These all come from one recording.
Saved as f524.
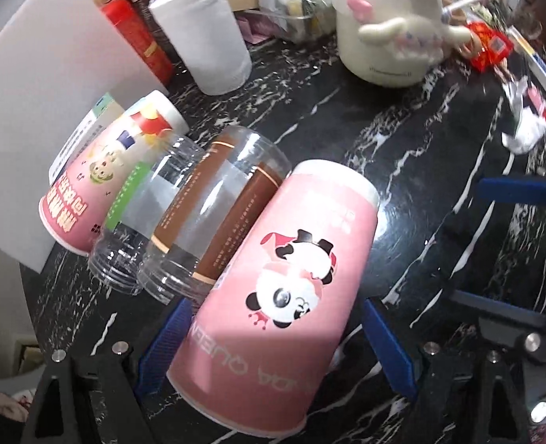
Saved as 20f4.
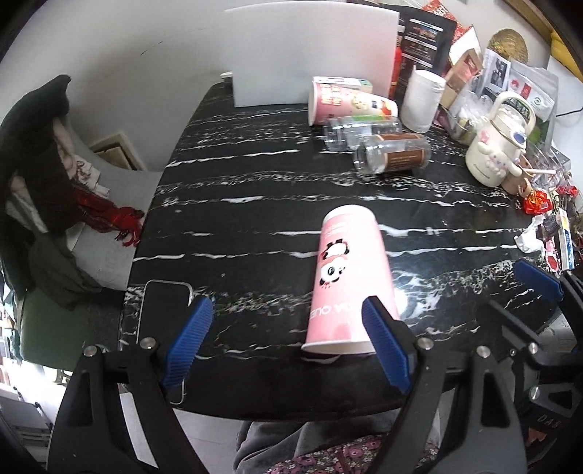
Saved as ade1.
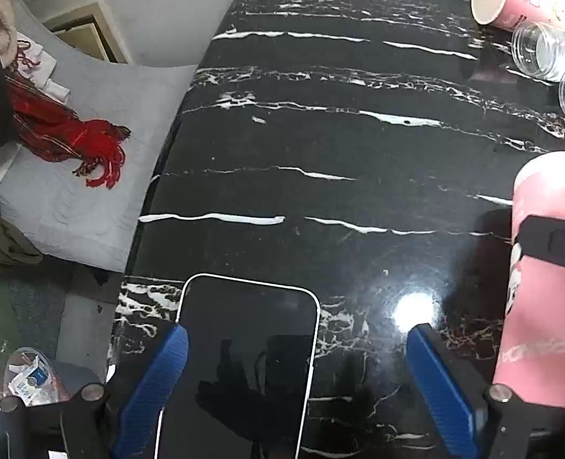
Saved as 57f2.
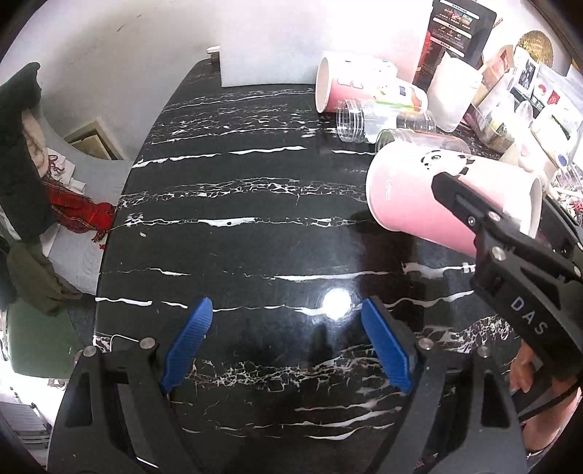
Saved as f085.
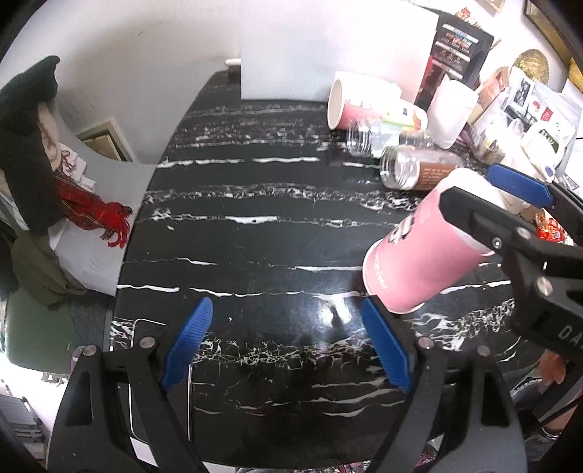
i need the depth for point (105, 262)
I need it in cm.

51.0 cm.

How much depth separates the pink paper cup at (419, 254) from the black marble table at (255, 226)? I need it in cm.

Roughly 11.0 cm farther from the camera.

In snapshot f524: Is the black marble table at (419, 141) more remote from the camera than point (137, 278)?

yes

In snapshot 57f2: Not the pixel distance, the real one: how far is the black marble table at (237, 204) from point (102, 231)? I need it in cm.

The distance is about 60.4 cm.

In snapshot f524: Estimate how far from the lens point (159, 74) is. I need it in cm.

The depth is 24.7 cm.

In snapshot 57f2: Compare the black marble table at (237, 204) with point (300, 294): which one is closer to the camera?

Point (300, 294), by the look of it.

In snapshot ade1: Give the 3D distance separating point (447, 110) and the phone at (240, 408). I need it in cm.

Around 24.3 cm, point to point.

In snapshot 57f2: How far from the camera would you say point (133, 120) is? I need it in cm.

About 57.4 cm from the camera.

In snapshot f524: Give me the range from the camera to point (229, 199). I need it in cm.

14.1 cm or so.

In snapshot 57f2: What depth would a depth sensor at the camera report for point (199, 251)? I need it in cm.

I'd say 20.7 cm.

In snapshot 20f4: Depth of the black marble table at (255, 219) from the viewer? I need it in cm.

That's 29.6 cm.

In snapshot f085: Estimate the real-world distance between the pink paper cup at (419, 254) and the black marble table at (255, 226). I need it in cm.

roughly 17.3 cm

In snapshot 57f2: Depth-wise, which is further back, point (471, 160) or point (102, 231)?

Point (102, 231) is further away.

